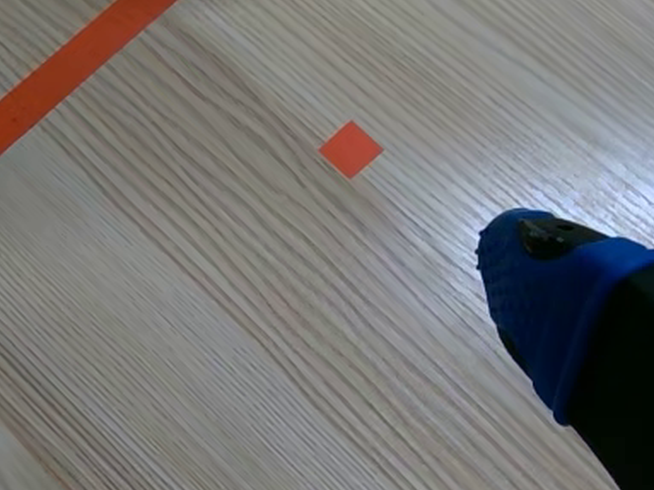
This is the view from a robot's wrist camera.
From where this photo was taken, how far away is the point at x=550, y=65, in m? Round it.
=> 0.30 m.
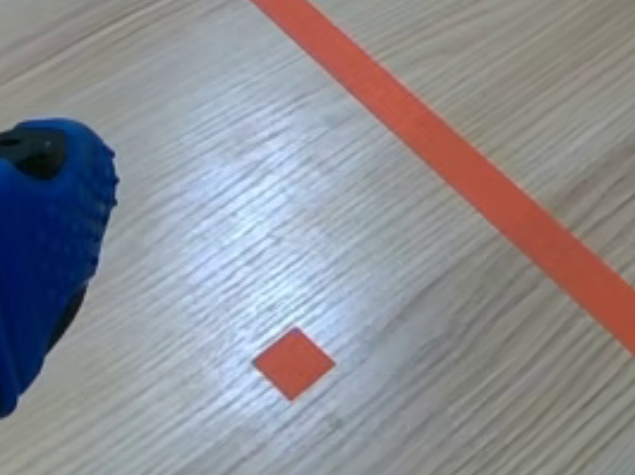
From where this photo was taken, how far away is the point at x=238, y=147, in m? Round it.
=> 0.37 m.
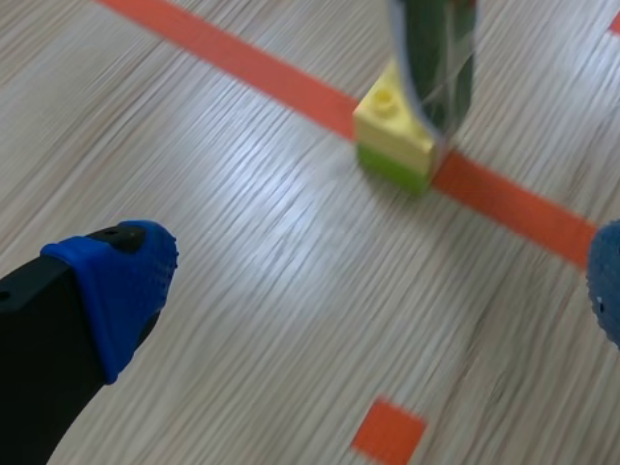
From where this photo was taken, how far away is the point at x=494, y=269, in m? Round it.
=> 0.20 m.
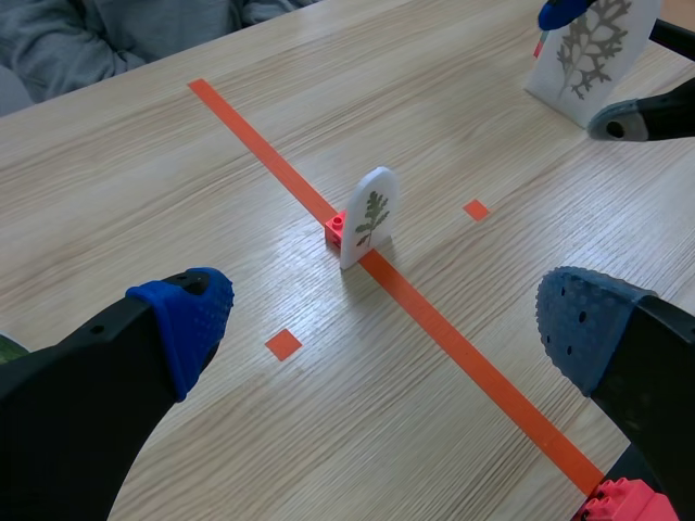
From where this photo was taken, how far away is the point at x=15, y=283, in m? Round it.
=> 0.34 m.
